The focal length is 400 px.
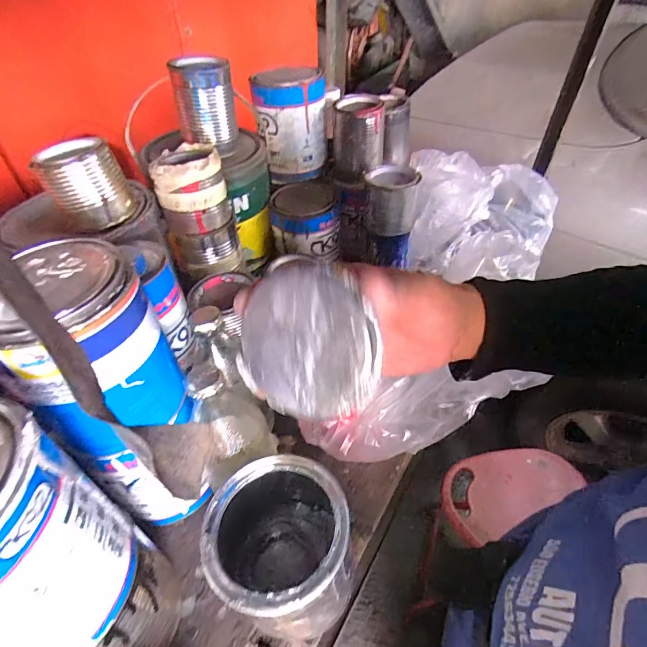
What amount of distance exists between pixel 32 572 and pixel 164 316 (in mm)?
226

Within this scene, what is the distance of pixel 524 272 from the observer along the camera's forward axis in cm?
42.8

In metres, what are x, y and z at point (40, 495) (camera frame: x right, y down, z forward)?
(-0.129, 0.079, 0.185)

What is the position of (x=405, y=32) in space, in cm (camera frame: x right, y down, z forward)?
(40.9, -144.9, 201.5)

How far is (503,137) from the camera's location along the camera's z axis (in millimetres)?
941

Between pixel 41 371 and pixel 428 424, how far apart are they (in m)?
0.282

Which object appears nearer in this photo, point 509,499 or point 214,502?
point 214,502

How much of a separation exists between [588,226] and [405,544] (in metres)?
0.950

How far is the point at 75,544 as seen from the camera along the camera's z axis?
20.6 centimetres

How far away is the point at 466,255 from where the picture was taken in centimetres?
42.0

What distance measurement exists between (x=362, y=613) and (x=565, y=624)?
1.051 m

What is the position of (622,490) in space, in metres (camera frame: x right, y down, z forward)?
(0.198, 0.110, 0.268)

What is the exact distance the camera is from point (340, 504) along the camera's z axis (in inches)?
11.15

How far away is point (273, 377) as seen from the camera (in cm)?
22.7

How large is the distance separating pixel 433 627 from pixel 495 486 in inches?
20.33

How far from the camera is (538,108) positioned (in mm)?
990

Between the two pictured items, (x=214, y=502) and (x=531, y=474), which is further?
(x=531, y=474)

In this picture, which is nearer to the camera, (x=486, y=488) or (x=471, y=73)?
(x=486, y=488)

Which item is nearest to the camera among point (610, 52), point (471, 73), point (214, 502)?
point (214, 502)

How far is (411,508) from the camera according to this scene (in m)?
1.202

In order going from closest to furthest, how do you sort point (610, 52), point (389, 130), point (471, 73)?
point (389, 130)
point (471, 73)
point (610, 52)

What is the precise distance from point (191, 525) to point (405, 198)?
444 millimetres

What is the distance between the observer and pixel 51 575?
193 millimetres
